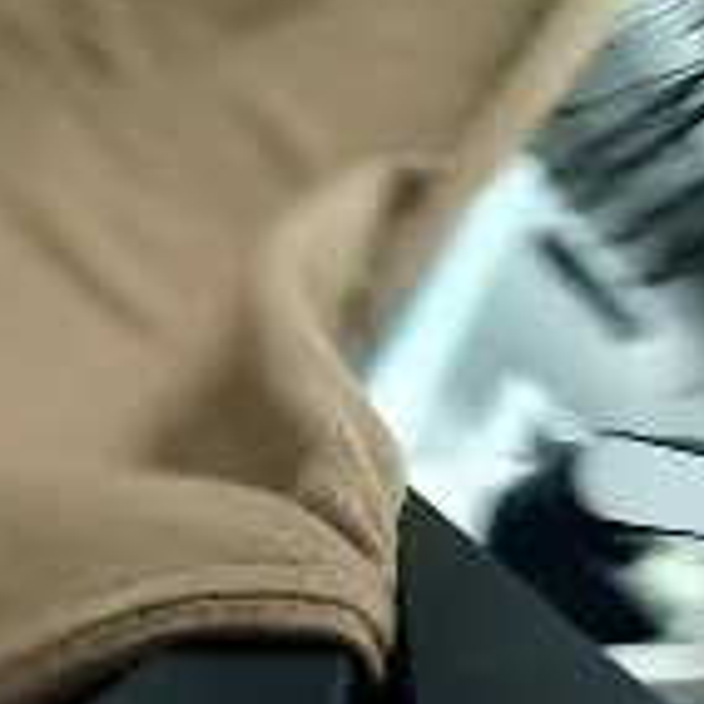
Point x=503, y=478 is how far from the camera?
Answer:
about 33 inches
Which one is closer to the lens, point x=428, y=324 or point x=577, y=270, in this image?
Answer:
point x=428, y=324
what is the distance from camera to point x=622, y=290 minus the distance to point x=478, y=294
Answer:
about 8 inches
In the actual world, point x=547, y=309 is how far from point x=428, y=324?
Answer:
about 9 inches
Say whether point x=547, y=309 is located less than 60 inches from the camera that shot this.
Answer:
yes
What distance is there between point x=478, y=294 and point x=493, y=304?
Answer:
about 1 inch
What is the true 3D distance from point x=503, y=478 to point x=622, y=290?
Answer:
about 17 inches
